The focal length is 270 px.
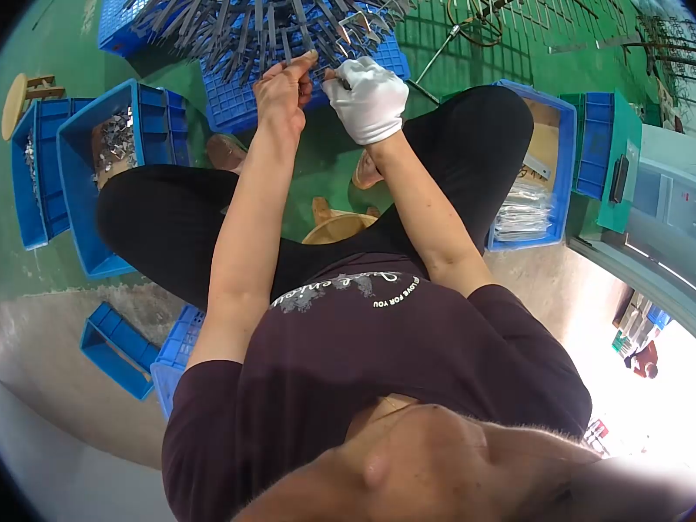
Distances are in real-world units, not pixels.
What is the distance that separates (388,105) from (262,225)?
206mm

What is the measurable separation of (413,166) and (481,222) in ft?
0.537

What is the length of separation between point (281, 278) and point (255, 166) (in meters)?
0.176

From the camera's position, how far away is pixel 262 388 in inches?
7.11

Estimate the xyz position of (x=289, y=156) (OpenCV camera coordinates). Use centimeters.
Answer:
(-7.0, -12.4, 29.5)

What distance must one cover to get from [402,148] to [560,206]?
0.581 meters

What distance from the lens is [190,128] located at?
1.991 ft

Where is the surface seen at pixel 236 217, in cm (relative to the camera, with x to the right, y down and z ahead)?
(-12.9, -4.9, 28.8)

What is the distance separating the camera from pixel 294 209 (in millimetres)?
764

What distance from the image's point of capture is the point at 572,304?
128.5cm

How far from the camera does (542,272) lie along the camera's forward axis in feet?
3.421

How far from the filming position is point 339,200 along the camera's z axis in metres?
0.754

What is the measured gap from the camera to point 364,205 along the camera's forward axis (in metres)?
0.779

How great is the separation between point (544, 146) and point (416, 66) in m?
0.447

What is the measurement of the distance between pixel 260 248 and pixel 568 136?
0.789 m

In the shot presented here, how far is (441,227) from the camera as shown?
33.6cm

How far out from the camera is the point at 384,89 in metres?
0.254

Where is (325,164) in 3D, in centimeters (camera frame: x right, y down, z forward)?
(-6.3, -26.9, 71.1)
